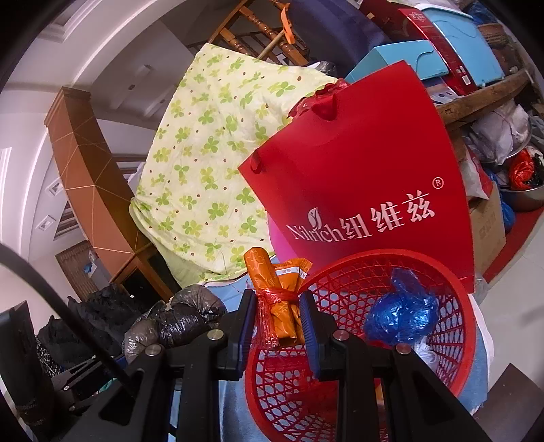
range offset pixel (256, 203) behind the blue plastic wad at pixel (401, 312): 94.1 centimeters
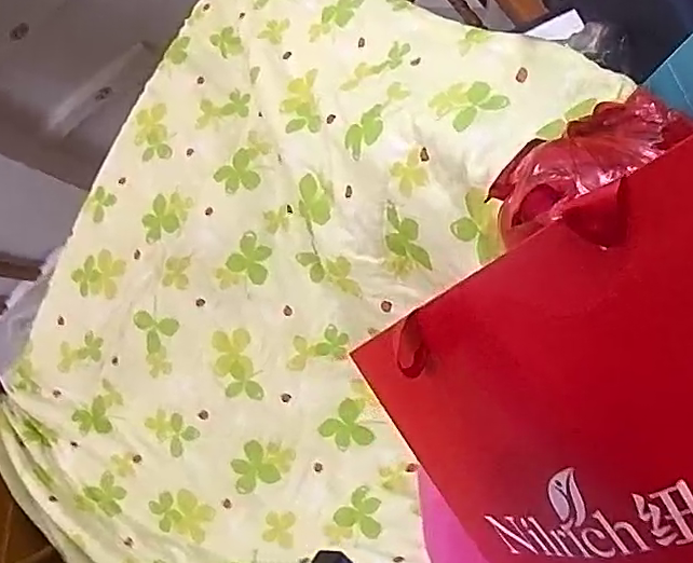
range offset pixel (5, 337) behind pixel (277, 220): 286.5 centimeters
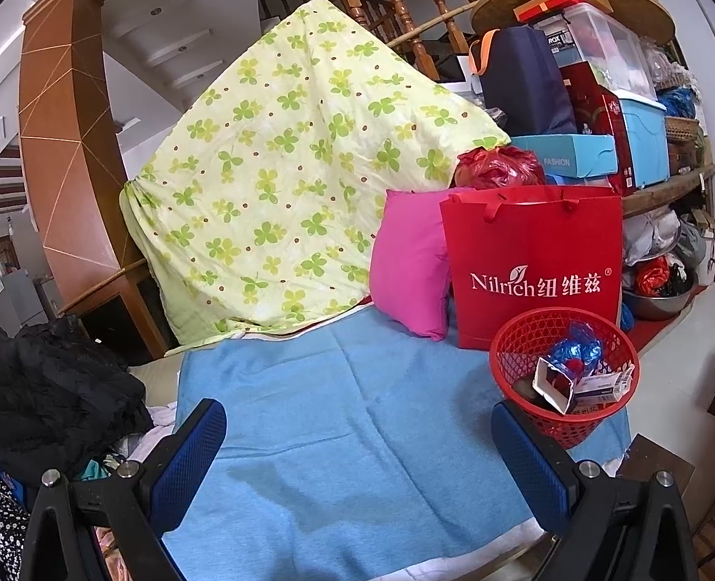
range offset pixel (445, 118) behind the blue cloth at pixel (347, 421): 22.2 centimeters
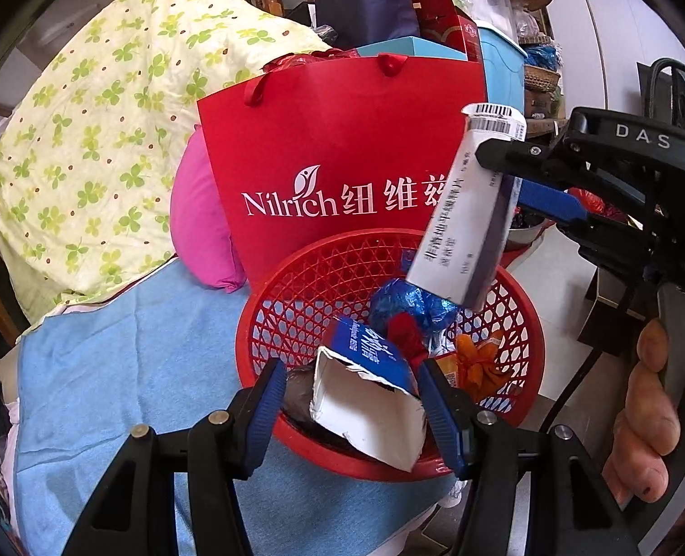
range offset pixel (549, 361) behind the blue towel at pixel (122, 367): 30.2 centimeters
